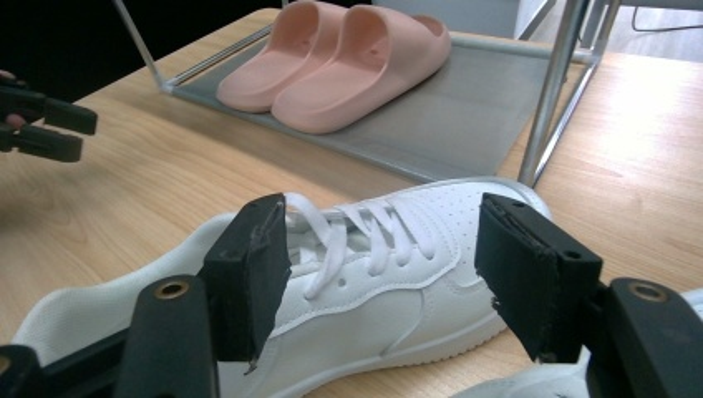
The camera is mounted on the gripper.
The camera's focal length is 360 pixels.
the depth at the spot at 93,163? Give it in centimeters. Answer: 39.9 centimeters.
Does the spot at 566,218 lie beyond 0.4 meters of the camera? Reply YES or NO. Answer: NO.
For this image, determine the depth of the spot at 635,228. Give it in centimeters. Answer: 25.0 centimeters.
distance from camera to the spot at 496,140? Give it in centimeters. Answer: 33.0 centimeters.
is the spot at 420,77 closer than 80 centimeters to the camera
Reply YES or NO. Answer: YES.
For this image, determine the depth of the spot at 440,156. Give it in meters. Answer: 0.323 meters.
